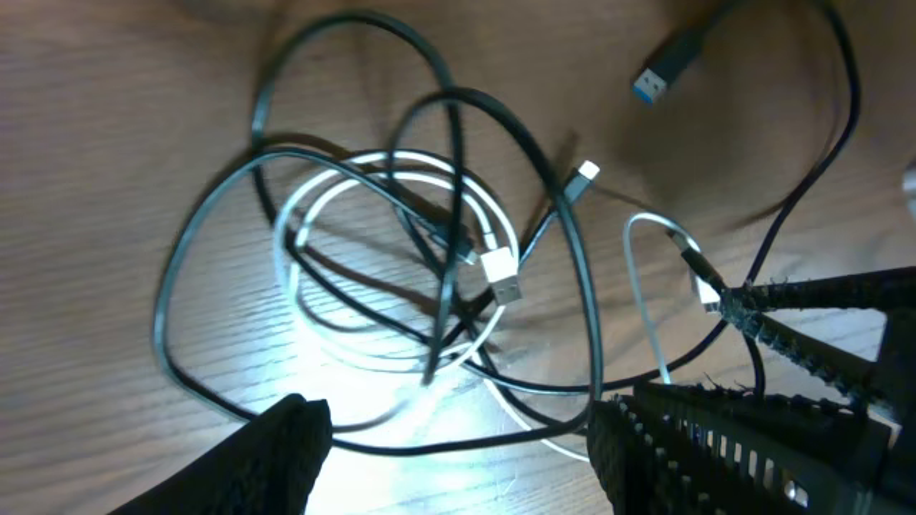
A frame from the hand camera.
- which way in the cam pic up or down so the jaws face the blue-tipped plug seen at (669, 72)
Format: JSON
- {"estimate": "up"}
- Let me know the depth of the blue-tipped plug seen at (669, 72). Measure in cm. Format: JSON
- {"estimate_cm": 23.9}
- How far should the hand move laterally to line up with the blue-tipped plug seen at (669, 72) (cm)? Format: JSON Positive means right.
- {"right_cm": 10.8}
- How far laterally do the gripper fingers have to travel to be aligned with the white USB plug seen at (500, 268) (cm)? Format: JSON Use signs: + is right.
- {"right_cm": 2.0}
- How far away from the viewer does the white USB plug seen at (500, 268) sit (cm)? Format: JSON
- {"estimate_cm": 23.9}
